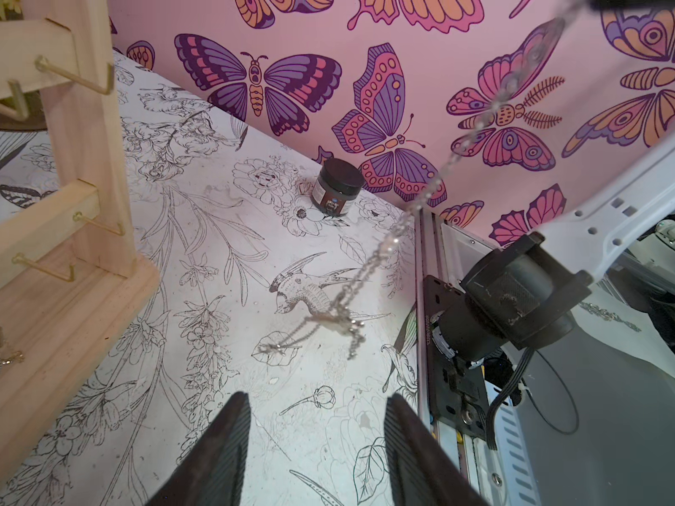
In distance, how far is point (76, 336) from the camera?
195 millimetres

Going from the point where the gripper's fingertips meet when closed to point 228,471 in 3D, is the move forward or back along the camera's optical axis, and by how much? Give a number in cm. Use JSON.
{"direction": "back", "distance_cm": 2.2}

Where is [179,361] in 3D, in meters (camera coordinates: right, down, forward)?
(-0.130, 0.084, 0.227)

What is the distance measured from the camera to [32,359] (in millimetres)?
176

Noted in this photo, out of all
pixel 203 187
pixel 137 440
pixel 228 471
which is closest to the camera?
pixel 228 471

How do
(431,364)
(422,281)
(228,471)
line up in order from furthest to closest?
(422,281)
(431,364)
(228,471)

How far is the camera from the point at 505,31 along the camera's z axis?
1.421 feet

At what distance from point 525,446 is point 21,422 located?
433 mm

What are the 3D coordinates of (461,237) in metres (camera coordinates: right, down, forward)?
(0.249, -0.030, 0.597)

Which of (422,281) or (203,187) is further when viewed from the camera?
(422,281)

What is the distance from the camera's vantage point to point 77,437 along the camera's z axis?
17.2cm

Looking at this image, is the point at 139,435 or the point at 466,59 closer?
the point at 139,435

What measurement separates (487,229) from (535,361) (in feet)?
0.905

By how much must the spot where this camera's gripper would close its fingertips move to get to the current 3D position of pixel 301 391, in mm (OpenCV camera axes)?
(-27, 68, 161)

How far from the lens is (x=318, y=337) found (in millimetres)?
301

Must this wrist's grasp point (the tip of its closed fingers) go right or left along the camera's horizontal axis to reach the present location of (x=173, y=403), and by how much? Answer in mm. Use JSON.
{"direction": "left", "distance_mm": 118}

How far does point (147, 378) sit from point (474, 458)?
0.305 metres

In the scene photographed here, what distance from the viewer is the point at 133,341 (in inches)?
8.68

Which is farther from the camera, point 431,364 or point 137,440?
point 431,364

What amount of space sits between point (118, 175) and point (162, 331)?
0.408 ft

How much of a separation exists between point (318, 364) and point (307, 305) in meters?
0.064

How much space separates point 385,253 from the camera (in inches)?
17.17

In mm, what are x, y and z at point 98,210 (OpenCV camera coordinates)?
(-172, -29, 192)

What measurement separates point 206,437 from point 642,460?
557 mm

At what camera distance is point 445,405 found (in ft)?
0.996

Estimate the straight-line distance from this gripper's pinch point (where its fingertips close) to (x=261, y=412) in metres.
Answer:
0.164

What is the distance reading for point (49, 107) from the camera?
0.154 meters
